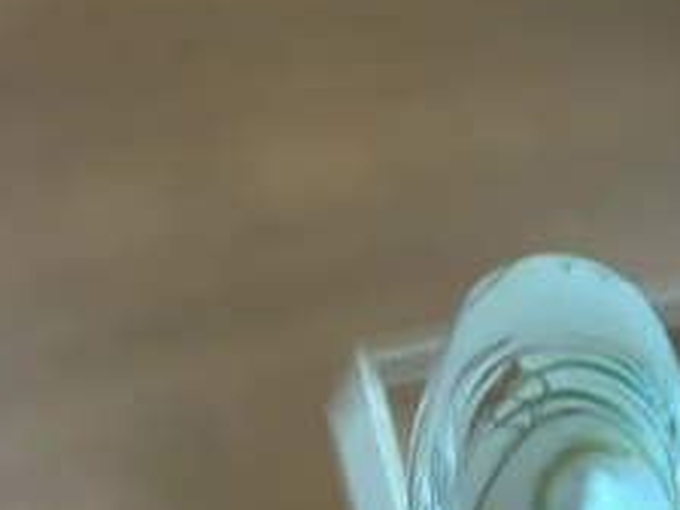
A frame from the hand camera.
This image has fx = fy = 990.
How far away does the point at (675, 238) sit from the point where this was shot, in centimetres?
54 cm

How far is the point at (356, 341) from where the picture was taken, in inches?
20 in

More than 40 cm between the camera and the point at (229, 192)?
Yes

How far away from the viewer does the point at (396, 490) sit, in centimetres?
38 cm

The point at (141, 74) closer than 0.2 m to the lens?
No

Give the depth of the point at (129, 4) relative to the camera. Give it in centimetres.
55 cm

